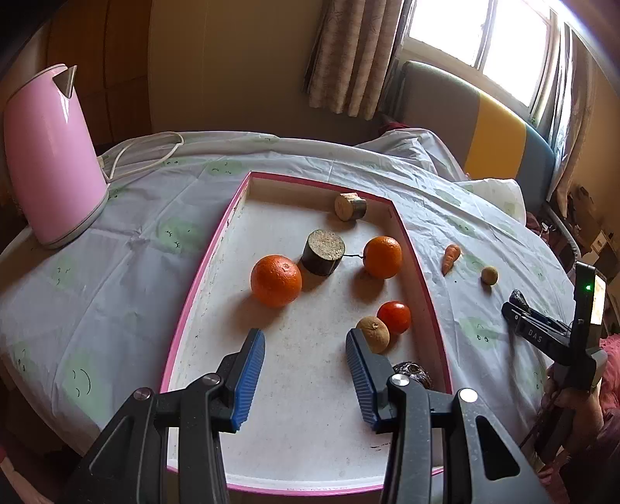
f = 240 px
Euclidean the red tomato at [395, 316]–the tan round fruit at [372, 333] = 27 mm
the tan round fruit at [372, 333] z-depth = 160 mm
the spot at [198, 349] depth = 150 mm
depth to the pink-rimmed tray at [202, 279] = 164 mm
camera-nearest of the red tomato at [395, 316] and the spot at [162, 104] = The red tomato at [395, 316]
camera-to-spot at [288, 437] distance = 124 mm
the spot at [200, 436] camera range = 49 mm
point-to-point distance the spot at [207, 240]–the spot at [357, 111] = 974 mm
